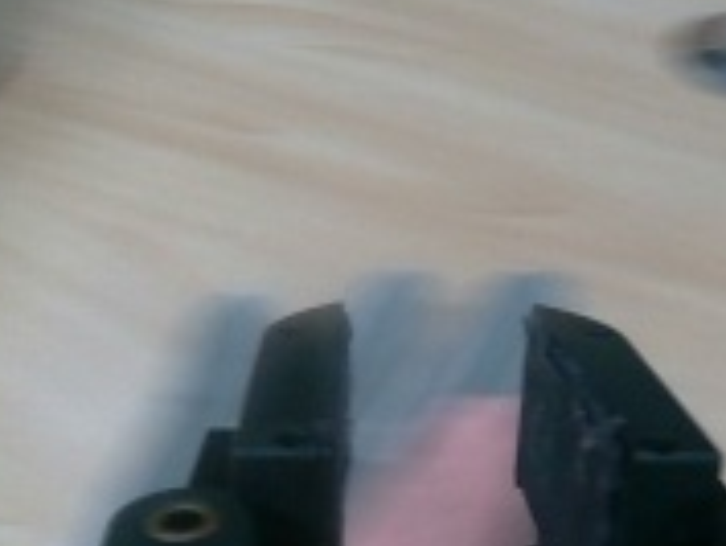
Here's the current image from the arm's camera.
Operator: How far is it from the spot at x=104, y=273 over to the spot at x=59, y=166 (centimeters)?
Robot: 5.2
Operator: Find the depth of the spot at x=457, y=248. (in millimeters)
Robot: 273
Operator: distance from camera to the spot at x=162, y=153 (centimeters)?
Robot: 30.2
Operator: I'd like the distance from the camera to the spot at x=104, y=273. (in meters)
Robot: 0.270
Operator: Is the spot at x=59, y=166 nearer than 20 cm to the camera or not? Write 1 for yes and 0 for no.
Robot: 0
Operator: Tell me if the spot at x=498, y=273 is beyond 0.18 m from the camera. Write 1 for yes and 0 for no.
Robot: 1
